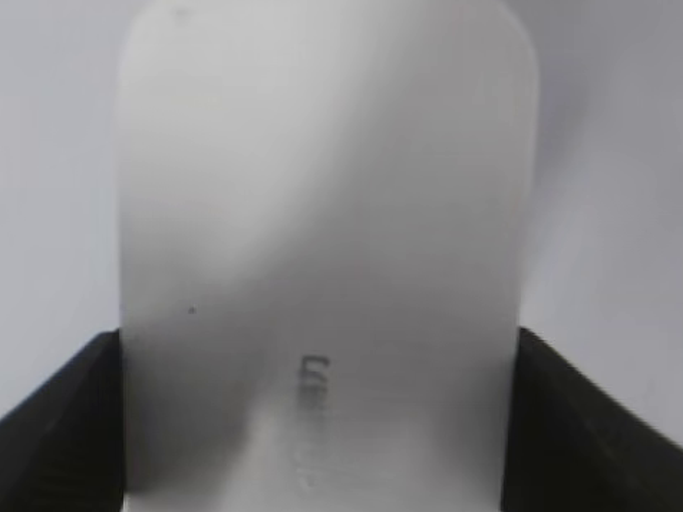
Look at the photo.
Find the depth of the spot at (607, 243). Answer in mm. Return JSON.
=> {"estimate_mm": 201}
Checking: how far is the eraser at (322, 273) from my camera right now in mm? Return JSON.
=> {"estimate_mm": 103}
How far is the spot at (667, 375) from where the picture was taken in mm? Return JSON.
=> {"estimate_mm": 207}
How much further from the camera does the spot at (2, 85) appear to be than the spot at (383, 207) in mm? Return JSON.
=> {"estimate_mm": 97}
